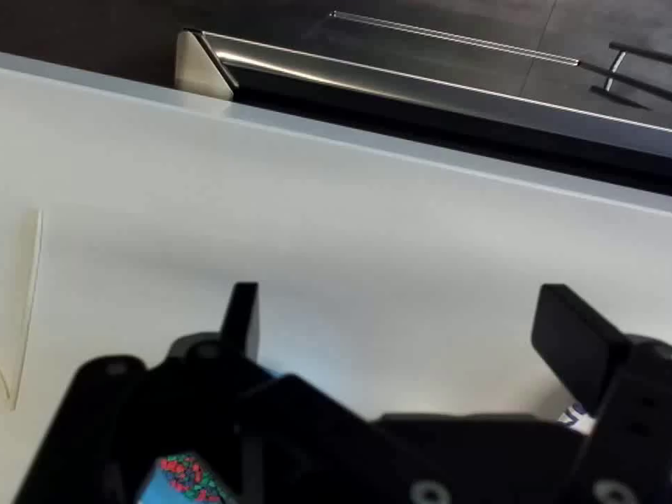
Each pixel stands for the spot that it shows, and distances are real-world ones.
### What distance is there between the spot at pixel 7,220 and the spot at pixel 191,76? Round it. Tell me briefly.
Best guess: 7 inches.

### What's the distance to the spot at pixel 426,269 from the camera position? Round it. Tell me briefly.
15 inches or so.

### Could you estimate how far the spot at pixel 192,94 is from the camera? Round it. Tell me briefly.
14 inches from the camera.

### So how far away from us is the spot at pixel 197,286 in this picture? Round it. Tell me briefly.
The spot at pixel 197,286 sits about 15 inches away.

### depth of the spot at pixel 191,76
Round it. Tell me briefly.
I'd estimate 14 inches.

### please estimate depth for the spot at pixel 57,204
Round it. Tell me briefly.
That's 14 inches.

